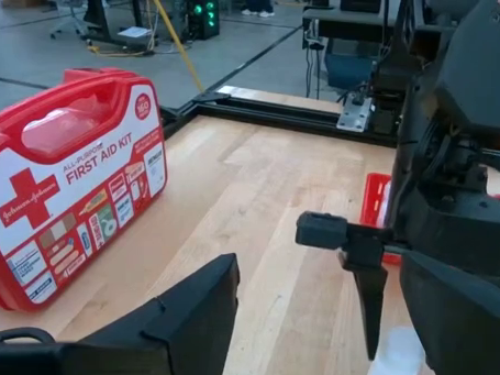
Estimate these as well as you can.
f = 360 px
The TCP, moving up or down in the tool frame to center on the white bottle at pixel (396, 366), needs to go 15.1 cm down.
The z-distance from the camera to the white bottle at pixel (396, 366) is 26.4 cm.
The side-to-side move that centers the gripper on the white bottle at pixel (396, 366) is 7.1 cm right.
